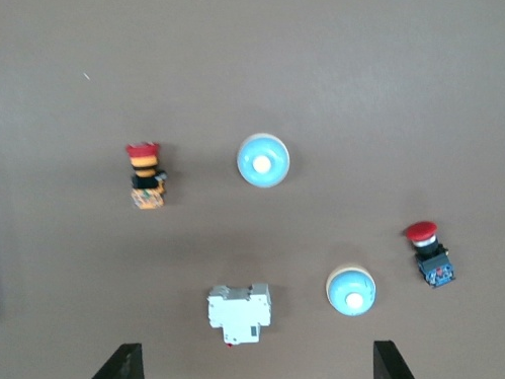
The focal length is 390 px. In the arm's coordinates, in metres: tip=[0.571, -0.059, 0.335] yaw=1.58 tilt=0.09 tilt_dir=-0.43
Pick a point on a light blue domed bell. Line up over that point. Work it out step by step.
Light blue domed bell: at (262, 159)
Going straight down, the gripper lands at: (282, 199)
Error right in the picture ~ -0.021 m
Error up in the picture ~ 0.054 m
Picture right, in the arm's axes = (cos(yaw), sin(yaw)) = (cos(1.58), sin(1.58)) = (-0.009, 1.000)
Picture up, in the arm's axes = (-sin(yaw), cos(yaw)) = (-1.000, -0.009)
Move = error right * picture right + error up * picture up = -0.021 * (-0.009, 1.000) + 0.054 * (-1.000, -0.009) = (-0.054, -0.021) m
Target = tip + move = (0.571, -0.059) + (-0.054, -0.021) = (0.517, -0.080) m
Distance to move = sqrt((-0.054)**2 + (-0.021)**2) = 0.058 m
Lined up already (within 0.02 m)? 0.058 >= 0.02, so no
